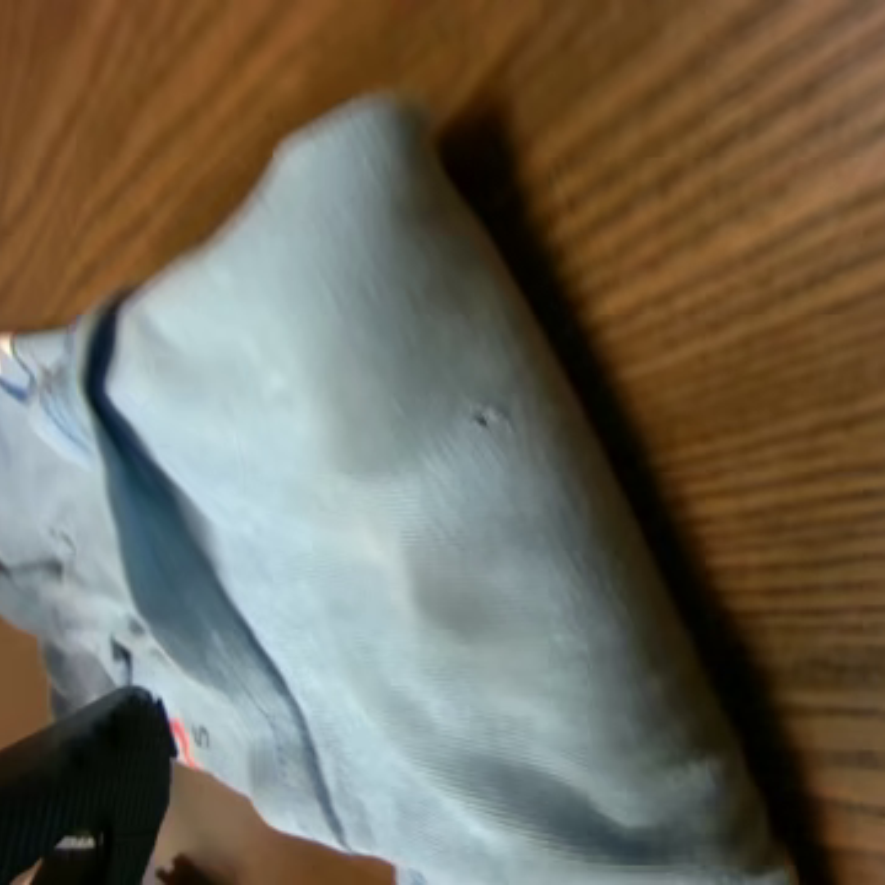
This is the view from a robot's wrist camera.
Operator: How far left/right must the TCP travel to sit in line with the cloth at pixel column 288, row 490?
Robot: left by 4 cm
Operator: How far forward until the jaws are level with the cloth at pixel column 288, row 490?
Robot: 5 cm
